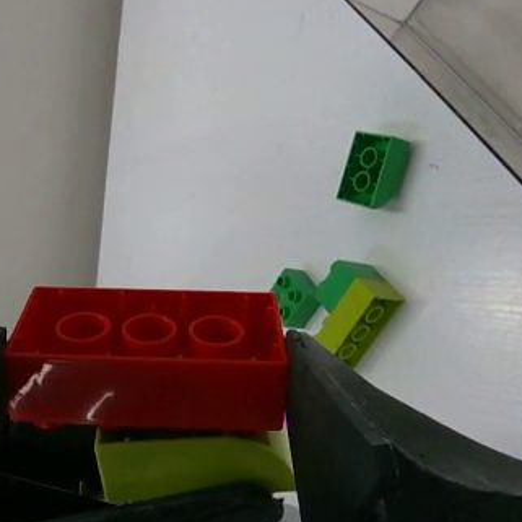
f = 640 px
From the camera's view, does putting your hand on the right side of the red lego near (100, 358) and pushing move the red lego near (100, 358) toward the green lego near (378, 160)? Return JSON.
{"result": "no"}
If a crop box centered on the green lego near (378, 160) were slid until it was centered on the red lego near (100, 358), would it slide right or left? Return JSON.
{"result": "left"}
If a waterline drawn on the image rose steadily from its bottom edge, which of the short green brick near (295, 287) or the green lego near (378, 160) would it reach last? Return JSON.
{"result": "the green lego"}
If the short green brick near (295, 287) were picked up and set down right beside the red lego near (100, 358), would it have moved mostly toward the camera or away from the camera? Return JSON.
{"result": "toward the camera"}
Would `dist(the red lego near (100, 358)) < dist(the green lego near (378, 160))` evaluate to true, with dist measured from the camera? Return JSON.
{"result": "yes"}
